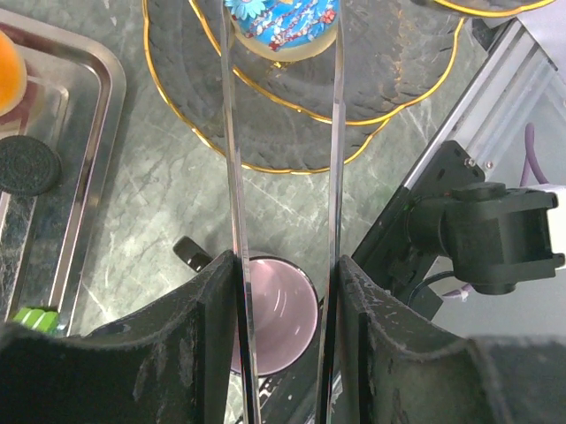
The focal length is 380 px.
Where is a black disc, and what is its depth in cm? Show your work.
Pixel: (23, 163)
Edge pixels: (22, 136), (22, 195)
Span in the image = 195 − 136 = 59 px
Physical span ≈ 4.4 cm
Depth = focal length × physical span / span in the image = 380 × 4.4 / 59 = 28.3 cm
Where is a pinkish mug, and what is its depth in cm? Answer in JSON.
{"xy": [279, 274], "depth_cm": 29.5}
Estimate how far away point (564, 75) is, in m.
0.501
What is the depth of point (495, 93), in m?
0.466
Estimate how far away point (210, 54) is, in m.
0.344
